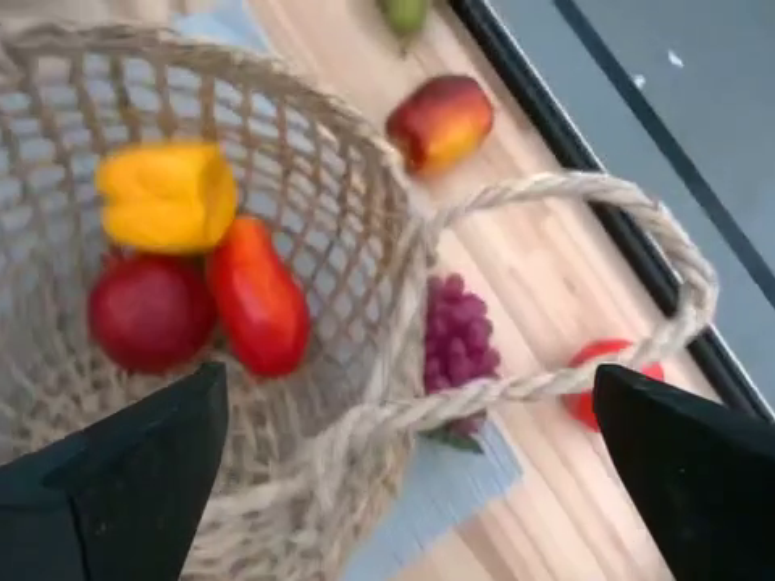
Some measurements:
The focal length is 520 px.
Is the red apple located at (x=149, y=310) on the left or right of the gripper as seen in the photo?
left
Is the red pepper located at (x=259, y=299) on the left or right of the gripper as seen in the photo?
left
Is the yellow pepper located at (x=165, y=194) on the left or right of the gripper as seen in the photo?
left
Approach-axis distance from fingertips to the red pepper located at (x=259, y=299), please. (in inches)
8.6
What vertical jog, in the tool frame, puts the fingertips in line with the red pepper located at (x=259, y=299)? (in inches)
2.6 down
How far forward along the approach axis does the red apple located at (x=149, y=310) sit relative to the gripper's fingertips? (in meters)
0.217
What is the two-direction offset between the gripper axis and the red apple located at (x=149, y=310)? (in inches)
6.1 left, then 2.9 down
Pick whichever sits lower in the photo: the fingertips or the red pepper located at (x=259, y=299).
the fingertips
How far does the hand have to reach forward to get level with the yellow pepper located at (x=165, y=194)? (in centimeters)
20.2
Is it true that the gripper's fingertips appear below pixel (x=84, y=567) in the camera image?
no
